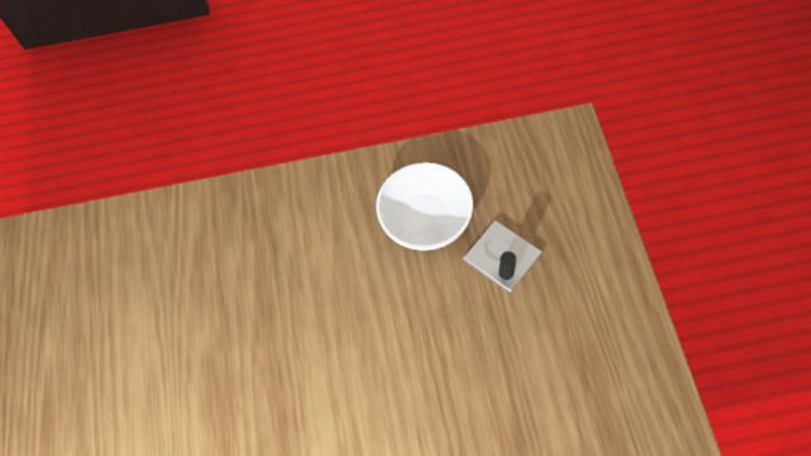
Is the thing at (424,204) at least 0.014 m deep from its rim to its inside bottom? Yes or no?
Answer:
yes
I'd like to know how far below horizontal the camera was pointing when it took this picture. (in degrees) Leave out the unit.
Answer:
64
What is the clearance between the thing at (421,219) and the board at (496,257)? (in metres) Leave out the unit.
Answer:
0.023
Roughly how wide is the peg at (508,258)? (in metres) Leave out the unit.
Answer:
0.020
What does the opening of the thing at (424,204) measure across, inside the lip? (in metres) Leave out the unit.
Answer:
0.119
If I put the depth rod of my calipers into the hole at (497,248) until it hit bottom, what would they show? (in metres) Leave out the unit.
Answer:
0.004
